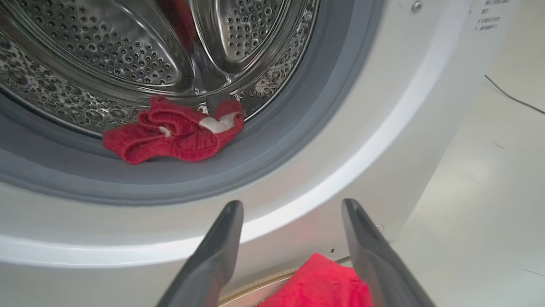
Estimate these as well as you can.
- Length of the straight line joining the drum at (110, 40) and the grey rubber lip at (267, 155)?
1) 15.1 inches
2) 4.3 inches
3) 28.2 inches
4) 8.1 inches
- 1) 15.1 inches
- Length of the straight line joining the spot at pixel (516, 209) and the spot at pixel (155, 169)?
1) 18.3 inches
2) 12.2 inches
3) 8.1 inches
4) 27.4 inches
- 4) 27.4 inches
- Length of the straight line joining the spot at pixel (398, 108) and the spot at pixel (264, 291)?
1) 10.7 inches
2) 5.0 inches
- 1) 10.7 inches
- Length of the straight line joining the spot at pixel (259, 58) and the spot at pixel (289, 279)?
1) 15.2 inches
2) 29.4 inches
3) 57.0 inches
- 1) 15.2 inches
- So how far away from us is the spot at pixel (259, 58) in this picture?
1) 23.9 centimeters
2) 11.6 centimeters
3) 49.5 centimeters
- 3) 49.5 centimeters
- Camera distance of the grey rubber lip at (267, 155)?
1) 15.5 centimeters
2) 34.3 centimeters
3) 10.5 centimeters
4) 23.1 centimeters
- 4) 23.1 centimeters
